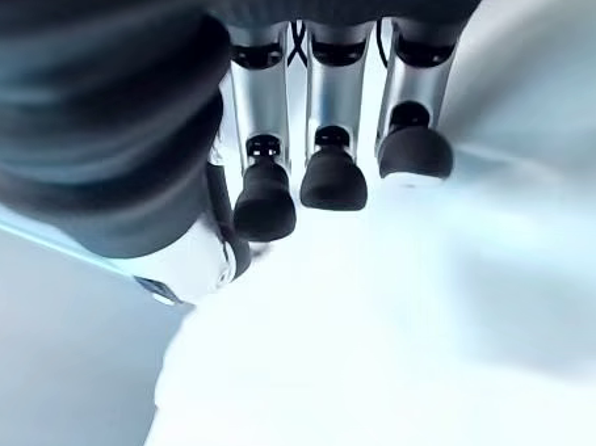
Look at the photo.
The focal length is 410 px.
What's the range from the camera to the spot at (x=82, y=143) (mm)?
approx. 69 mm

Please identify which of the spot at (x=139, y=95) and the spot at (x=474, y=175) is nearest the camera.
the spot at (x=139, y=95)

What's nearer the camera in this picture, the spot at (x=183, y=182) or the spot at (x=236, y=3)?
the spot at (x=236, y=3)

From where this photo was taken, how far away is the spot at (x=112, y=207) (mm)?
approx. 84 mm

What's the depth of the spot at (x=143, y=63) in this frame (mm)?
approx. 66 mm

